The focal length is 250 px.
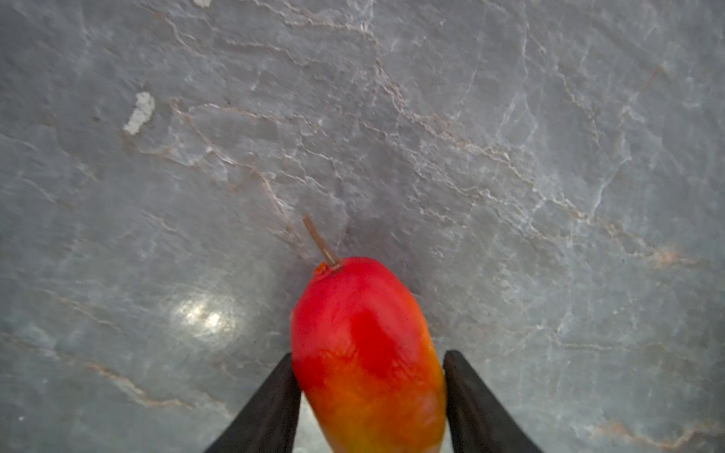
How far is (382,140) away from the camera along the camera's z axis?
0.113 m

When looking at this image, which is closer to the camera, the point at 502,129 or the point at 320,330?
the point at 320,330

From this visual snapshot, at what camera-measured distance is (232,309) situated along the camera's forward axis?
10.2 centimetres

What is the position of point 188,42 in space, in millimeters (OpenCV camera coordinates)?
(-67, -63, 95)

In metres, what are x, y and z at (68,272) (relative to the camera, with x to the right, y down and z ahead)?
(-0.106, 0.017, 0.091)

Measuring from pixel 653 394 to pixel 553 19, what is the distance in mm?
213

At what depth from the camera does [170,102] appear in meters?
0.095

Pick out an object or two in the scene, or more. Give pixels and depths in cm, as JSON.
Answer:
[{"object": "glossy red-to-orange mango-shaped fruit", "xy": [364, 333], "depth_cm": 7.1}]

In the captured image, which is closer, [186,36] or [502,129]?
[186,36]

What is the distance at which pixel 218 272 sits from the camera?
0.101 m

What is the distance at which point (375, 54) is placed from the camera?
0.110 metres

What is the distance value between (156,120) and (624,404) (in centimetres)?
27.5

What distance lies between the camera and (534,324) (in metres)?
0.134

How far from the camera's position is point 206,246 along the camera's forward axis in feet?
0.326

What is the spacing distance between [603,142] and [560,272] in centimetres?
7.1

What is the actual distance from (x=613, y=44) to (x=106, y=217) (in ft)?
0.817

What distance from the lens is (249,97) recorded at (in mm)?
101

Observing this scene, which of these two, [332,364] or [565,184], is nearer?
[332,364]
